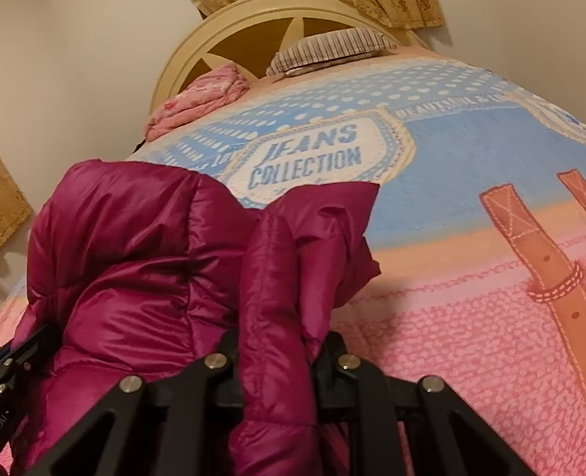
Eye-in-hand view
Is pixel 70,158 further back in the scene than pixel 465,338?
Yes
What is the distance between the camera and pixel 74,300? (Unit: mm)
114mm
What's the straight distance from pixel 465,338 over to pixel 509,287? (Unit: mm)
56mm
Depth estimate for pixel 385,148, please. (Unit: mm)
368mm
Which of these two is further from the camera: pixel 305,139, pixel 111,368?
Pixel 305,139
